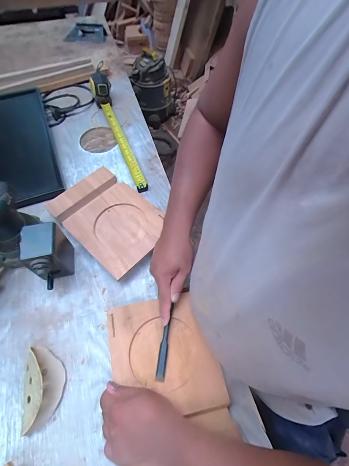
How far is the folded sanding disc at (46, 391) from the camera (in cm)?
38.1
